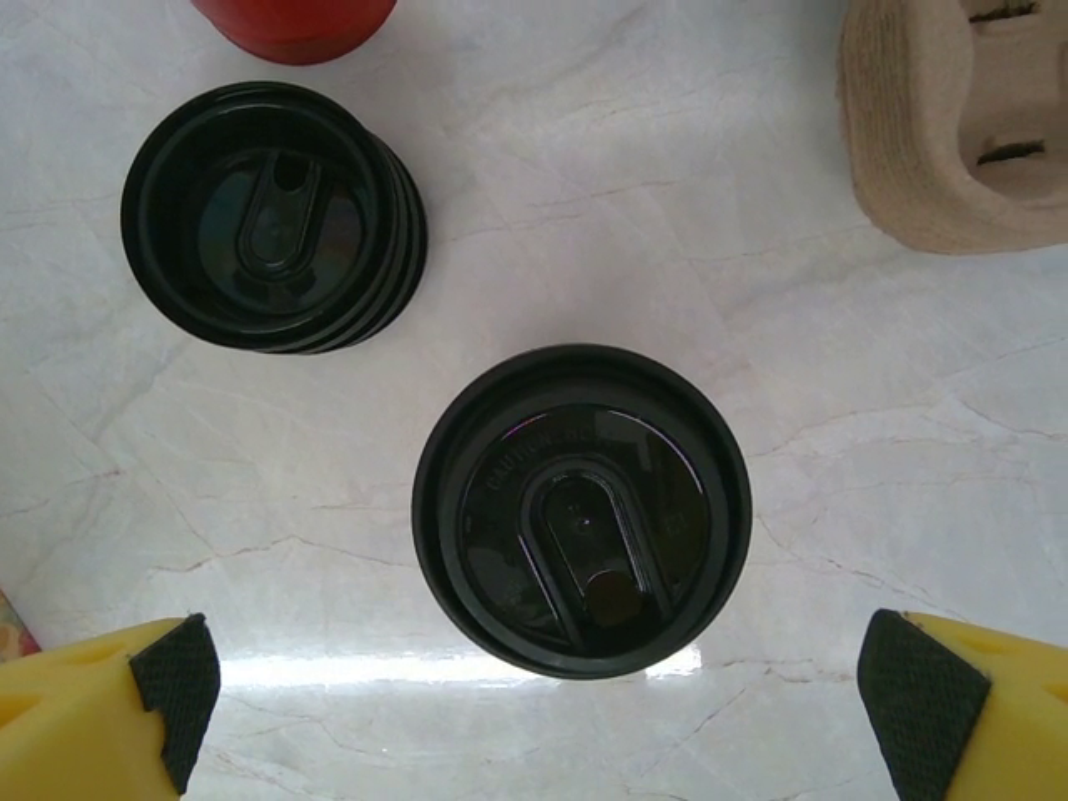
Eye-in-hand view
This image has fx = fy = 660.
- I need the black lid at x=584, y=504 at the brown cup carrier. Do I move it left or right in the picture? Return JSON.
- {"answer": "right"}
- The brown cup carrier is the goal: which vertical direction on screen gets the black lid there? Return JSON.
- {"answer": "up"}
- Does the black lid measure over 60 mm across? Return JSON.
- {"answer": true}
